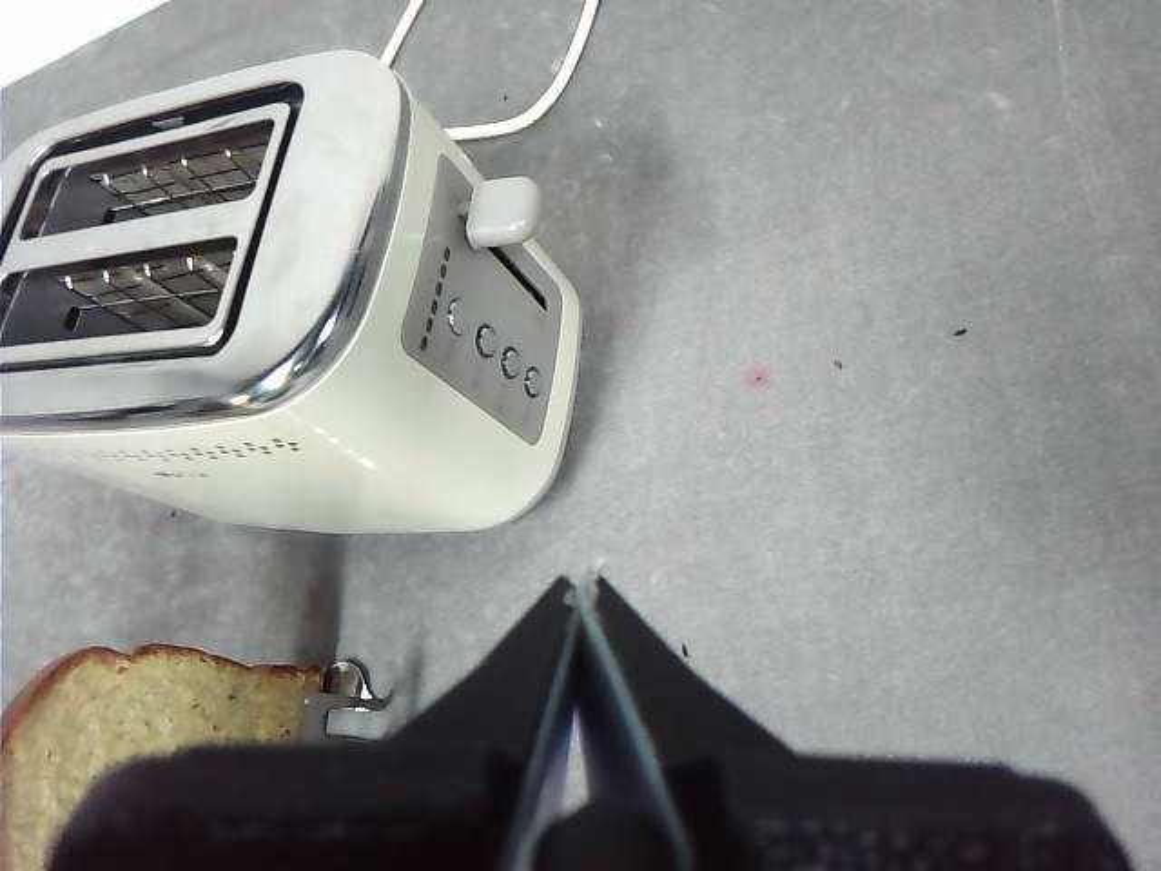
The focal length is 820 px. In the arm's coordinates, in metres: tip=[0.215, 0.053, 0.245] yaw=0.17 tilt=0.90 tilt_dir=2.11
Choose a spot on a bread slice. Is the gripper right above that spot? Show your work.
Bread slice: at (102, 708)
Going straight down, the gripper lands at: (829, 733)
Error right in the picture ≈ -0.253 m
Error up in the picture ≈ 0.005 m
Picture right, in the arm's axes = (cos(yaw), sin(yaw)) = (cos(0.17), sin(0.17)) = (0.986, 0.169)
Picture up, in the arm's axes = (-sin(yaw), cos(yaw)) = (-0.169, 0.986)
Move = error right × picture right + error up × picture up = -0.253 × (0.986, 0.169) + 0.005 × (-0.169, 0.986) = (-0.250, -0.038) m
Goal = tip + move = (0.215, 0.053) + (-0.250, -0.038) = (-0.035, 0.015) m
Length of the move = √((-0.250)² + (-0.038)²) = 0.253 m
Lined up (within 0.02 m)? 0.253 ≥ 0.02, so no
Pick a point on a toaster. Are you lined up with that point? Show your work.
Toaster: at (283, 318)
Going straight down, the gripper lands at: (829, 733)
Error right in the picture ≈ -0.129 m
Error up in the picture ≈ 0.112 m
Picture right, in the arm's axes = (cos(yaw), sin(yaw)) = (cos(0.17), sin(0.17)) = (0.986, 0.169)
Picture up, in the arm's axes = (-sin(yaw), cos(yaw)) = (-0.169, 0.986)
Move = error right × picture right + error up × picture up = -0.129 × (0.986, 0.169) + 0.112 × (-0.169, 0.986) = (-0.146, 0.089) m
Goal = tip + move = (0.215, 0.053) + (-0.146, 0.089) = (0.069, 0.142) m
Length of the move = √((-0.146)² + 0.089²) = 0.171 m
Lined up (within 0.02 m)? 0.171 ≥ 0.02, so no
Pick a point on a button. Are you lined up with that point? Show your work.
Button: at (485, 336)
Going straight down, the gripper lands at: (829, 733)
Error right in the picture ≈ -0.099 m
Error up in the picture ≈ 0.142 m
Picture right, in the arm's axes = (cos(yaw), sin(yaw)) = (cos(0.17), sin(0.17)) = (0.986, 0.169)
Picture up, in the arm's axes = (-sin(yaw), cos(yaw)) = (-0.169, 0.986)
Move = error right × picture right + error up × picture up = -0.099 × (0.986, 0.169) + 0.142 × (-0.169, 0.986) = (-0.122, 0.123) m
Goal = tip + move = (0.215, 0.053) + (-0.122, 0.123) = (0.093, 0.176) m
Length of the move = √((-0.122)² + 0.123²) = 0.173 m
Lined up (within 0.02 m)? 0.173 ≥ 0.02, so no
